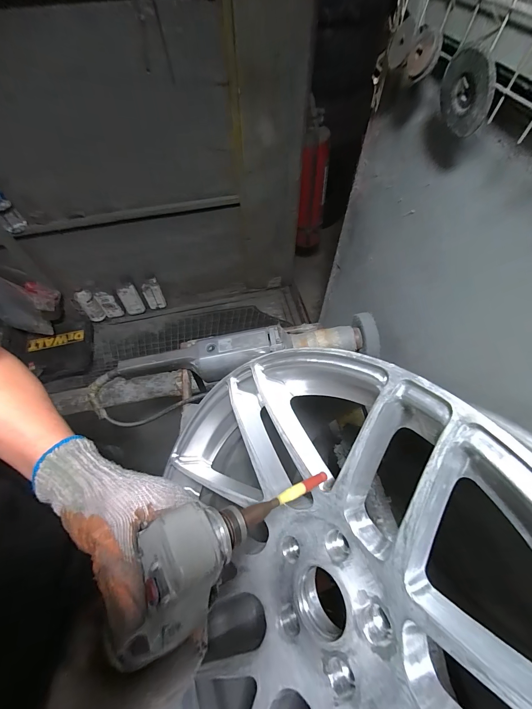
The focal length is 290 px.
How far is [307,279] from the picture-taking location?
1.91 meters

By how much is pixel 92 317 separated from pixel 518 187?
1.58m

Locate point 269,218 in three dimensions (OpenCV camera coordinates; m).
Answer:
(0.016, -0.654, 1.381)

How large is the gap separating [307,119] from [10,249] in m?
1.23

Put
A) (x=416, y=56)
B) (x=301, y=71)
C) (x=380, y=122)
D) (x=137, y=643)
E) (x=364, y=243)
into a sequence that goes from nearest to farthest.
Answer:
1. (x=137, y=643)
2. (x=416, y=56)
3. (x=380, y=122)
4. (x=364, y=243)
5. (x=301, y=71)

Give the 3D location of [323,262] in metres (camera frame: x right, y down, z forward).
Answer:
(0.368, -0.590, 1.838)

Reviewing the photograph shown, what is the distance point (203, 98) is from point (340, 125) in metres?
0.77

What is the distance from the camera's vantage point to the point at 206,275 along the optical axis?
1.47m

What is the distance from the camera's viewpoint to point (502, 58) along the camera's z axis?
34.1 centimetres

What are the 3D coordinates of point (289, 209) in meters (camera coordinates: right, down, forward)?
(0.111, -0.690, 1.367)

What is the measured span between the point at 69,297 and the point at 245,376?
131.3 centimetres

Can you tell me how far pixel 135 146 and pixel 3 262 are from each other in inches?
27.51

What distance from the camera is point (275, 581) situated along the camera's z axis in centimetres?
35.7

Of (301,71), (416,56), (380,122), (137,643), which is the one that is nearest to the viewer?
(137,643)

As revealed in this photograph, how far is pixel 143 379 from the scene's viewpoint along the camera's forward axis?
138.2 centimetres

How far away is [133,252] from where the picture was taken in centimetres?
125.9

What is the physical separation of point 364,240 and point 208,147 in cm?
83.7

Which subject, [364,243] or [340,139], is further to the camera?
[340,139]

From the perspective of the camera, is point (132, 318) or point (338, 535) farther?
point (132, 318)

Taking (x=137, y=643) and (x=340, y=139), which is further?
(x=340, y=139)

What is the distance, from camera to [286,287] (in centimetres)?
164.2

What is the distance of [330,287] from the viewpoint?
3.301 feet

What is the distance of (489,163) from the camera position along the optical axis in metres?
0.42
